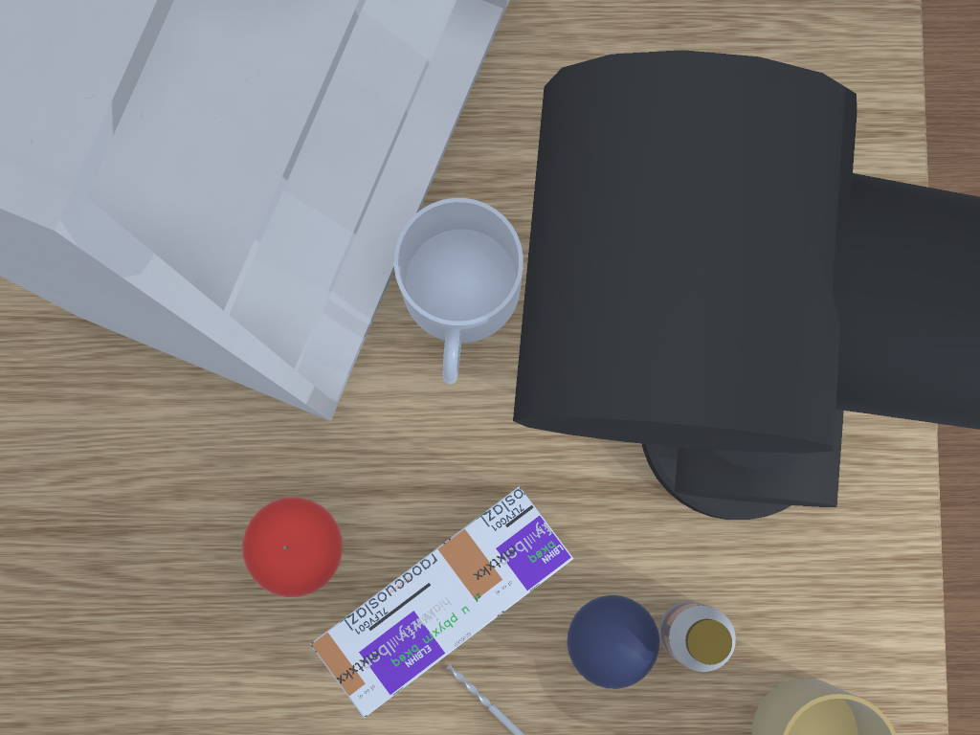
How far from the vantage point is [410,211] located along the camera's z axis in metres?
1.173

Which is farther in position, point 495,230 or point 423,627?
point 495,230

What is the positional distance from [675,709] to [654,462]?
0.606 ft

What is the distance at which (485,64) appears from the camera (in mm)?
1199

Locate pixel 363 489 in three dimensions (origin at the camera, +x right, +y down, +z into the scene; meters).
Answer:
(-0.095, 0.092, 1.165)

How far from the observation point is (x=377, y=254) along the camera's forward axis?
117.0cm

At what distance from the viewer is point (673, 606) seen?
1153 millimetres

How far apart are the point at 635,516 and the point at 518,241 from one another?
0.764 ft

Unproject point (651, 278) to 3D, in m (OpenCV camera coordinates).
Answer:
(0.050, -0.028, 0.481)

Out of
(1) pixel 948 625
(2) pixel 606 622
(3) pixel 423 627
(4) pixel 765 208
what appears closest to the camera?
(4) pixel 765 208

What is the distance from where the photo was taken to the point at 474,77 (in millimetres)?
1184

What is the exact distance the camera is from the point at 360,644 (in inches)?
37.37

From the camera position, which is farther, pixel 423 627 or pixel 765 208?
pixel 423 627

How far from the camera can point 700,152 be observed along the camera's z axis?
48.3cm

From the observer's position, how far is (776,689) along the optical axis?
114.0 cm

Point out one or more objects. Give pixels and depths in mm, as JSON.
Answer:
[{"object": "mug", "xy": [458, 273], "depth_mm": 1178}, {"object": "bottle", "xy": [697, 635], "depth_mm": 1045}]

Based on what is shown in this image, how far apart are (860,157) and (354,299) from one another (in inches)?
15.86

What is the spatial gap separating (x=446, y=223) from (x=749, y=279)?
0.688 m
